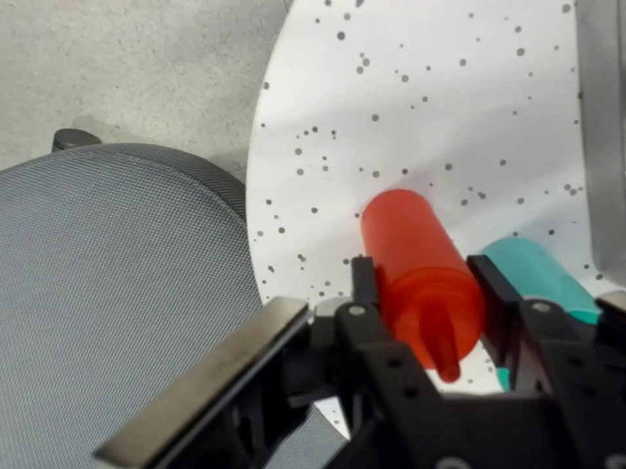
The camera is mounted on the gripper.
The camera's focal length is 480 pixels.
From the camera's point of view, which is nearer: the spot at [63, 422] or the bottle @ [410, 238]? The bottle @ [410, 238]
Is the spot at [111, 402] nearer than 60 centimeters to the camera or not? Yes
Calculate the distance from the bottle @ [410, 238] to the spot at [51, 133]. (in centimetres) Approx. 80.5 centimeters
Need depth of the spot at [334, 35] from the camera. (in centimetres) Approx. 18.8 centimeters
please estimate depth for the spot at [24, 286]
(in centimetres) Approx. 37.3 centimeters
is the spot at [51, 133] more distant from the lens than the spot at [117, 252] Yes
At what distance from the camera does the spot at [205, 251] appear? (in centimetres) Approx. 34.1 centimeters
Can you measure the spot at [63, 422] to the spot at [334, 35]? (in centimetres) Approx. 40.8 centimeters
